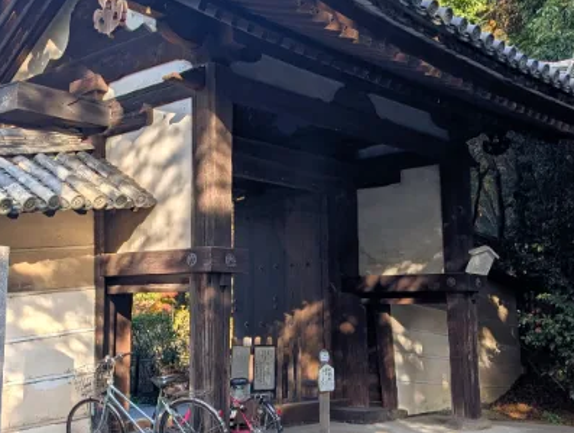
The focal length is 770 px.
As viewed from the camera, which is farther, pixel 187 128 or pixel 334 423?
pixel 334 423

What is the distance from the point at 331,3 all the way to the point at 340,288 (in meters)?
5.00

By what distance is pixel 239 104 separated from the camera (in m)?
7.16

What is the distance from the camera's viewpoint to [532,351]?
12.3 metres

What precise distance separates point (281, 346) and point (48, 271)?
12.6 feet

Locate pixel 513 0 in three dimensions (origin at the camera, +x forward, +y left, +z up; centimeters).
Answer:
(1721, -502, 478)

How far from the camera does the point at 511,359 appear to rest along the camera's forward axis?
1253 cm

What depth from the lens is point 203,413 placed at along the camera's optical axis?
20.4ft

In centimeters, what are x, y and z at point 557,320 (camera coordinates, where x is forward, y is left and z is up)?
(1067, -364, -140)

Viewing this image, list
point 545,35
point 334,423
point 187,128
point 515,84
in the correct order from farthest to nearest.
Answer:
point 545,35
point 334,423
point 515,84
point 187,128

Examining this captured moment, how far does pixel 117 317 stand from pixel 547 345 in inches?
254

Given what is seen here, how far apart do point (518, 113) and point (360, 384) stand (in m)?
3.99

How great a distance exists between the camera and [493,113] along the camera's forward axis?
916 cm

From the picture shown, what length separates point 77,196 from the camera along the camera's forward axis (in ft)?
21.5

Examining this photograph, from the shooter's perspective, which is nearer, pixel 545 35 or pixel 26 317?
pixel 26 317

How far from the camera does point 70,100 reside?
764 centimetres

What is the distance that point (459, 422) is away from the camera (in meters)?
9.33

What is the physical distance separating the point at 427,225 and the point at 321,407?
2784 mm

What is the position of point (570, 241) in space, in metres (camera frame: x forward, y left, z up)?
(11.04, -3.96, -0.34)

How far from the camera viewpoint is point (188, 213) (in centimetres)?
662

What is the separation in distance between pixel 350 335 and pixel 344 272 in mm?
812

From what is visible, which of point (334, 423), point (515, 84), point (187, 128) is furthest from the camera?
point (334, 423)
